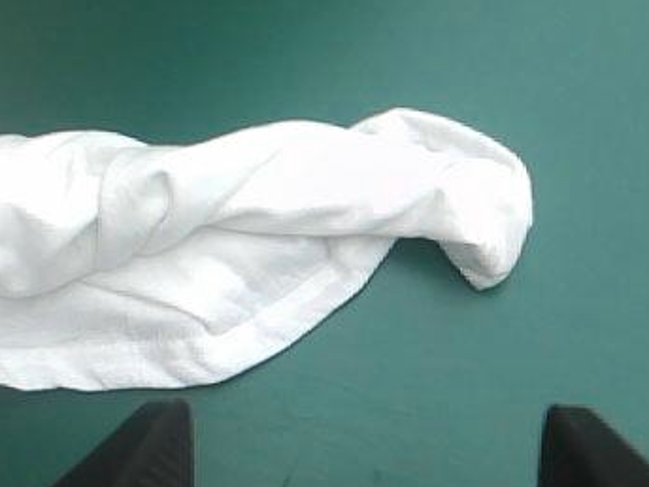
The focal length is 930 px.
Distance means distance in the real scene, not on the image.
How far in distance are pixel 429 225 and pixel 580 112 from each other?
0.307ft

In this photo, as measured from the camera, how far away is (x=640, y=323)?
38.5cm

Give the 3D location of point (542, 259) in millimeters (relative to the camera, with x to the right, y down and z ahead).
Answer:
(94, 7, 398)

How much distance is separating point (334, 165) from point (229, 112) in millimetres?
58

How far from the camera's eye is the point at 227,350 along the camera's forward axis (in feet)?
1.275

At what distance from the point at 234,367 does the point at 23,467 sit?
0.300 ft

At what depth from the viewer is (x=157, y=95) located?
17.13 inches

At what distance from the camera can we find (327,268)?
40.0 centimetres

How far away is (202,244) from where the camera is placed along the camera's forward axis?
0.405 m

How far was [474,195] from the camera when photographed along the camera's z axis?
39.9cm

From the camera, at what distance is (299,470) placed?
1.227 feet

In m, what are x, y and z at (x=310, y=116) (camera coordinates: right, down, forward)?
(-0.006, -0.059, 0.427)

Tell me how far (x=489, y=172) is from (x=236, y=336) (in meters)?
0.130

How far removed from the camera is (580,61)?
42.8 cm

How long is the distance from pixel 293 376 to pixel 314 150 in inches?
4.00

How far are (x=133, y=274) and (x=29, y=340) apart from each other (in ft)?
0.161

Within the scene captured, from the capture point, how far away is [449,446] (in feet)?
1.225

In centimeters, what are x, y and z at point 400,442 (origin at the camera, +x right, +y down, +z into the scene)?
(3.1, 8.0, 37.5)
